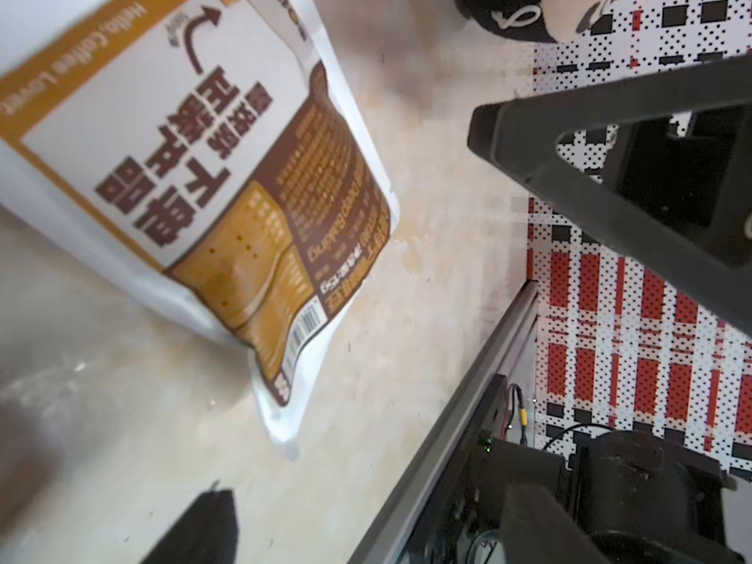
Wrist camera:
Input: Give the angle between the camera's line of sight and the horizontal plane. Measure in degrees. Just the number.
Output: 26
